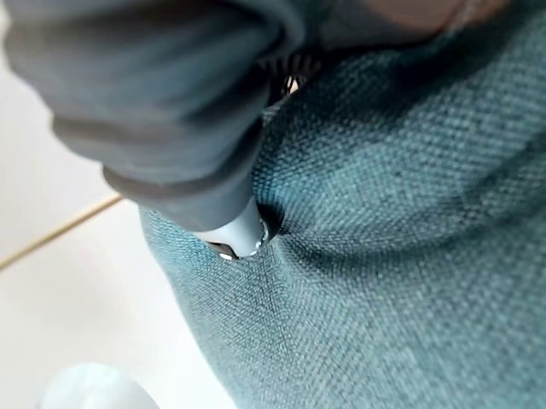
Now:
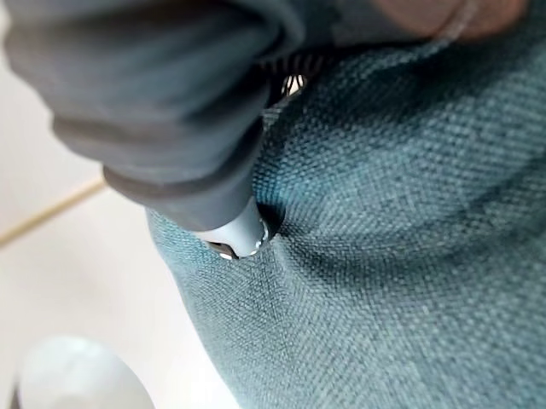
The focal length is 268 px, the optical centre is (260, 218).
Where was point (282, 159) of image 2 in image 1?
moved
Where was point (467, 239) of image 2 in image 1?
moved
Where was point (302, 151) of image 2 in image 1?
moved
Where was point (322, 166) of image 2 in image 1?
moved
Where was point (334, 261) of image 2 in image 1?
moved
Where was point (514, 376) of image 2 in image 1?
moved
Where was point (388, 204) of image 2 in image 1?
moved
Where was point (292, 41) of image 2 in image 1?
on the gripper
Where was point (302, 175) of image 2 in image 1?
moved
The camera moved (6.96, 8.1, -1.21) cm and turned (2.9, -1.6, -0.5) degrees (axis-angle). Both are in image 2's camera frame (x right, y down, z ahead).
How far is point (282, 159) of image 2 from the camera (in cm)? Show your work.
Same point in image 1: it moved, so can't triangulate
Estimated depth: about 8.4 cm
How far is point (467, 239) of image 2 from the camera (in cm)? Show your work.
Same point in image 1: it moved, so can't triangulate
Estimated depth: about 7.0 cm
